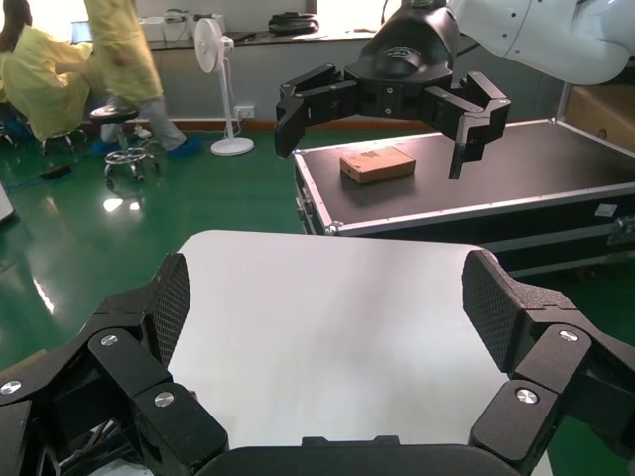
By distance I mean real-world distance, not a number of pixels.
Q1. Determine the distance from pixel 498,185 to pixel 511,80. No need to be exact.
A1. 2.0 m.

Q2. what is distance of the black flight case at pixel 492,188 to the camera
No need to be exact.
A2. 1.6 m.

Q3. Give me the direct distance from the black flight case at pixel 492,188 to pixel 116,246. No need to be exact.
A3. 1.8 m.

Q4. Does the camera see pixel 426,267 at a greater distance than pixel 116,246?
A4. No.

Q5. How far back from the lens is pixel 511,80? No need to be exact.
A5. 3.2 m.

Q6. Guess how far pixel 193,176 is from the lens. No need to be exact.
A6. 3.0 m.

